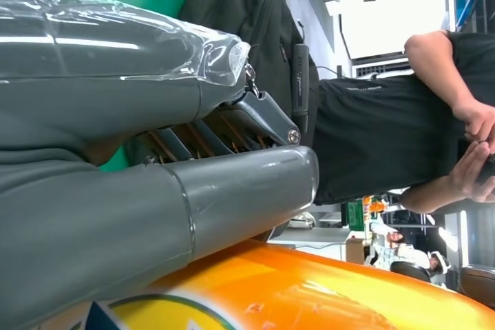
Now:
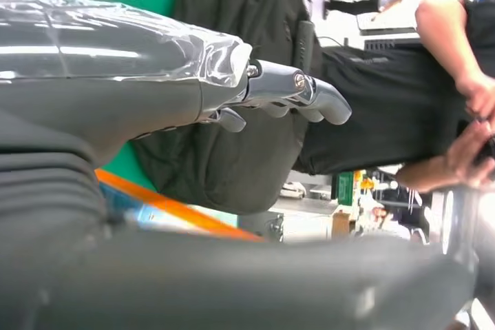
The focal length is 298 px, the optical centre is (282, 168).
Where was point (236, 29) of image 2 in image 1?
hidden
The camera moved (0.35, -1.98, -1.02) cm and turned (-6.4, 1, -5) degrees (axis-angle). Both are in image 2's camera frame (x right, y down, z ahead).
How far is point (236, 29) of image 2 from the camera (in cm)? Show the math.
Same point in image 1: hidden, so can't triangulate
Depth by eye: about 38.3 cm
